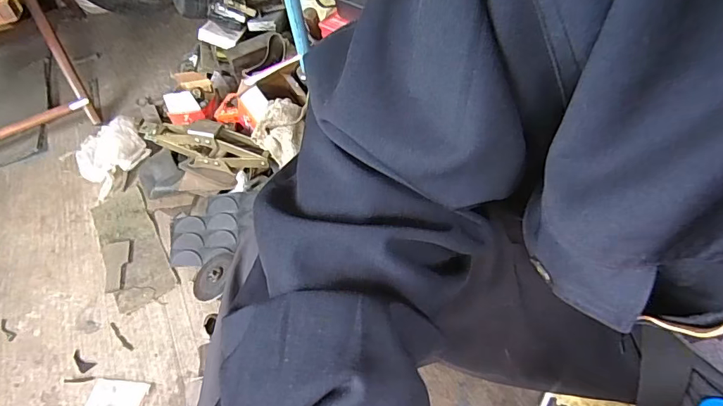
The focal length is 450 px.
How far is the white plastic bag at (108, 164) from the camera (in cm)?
107.4
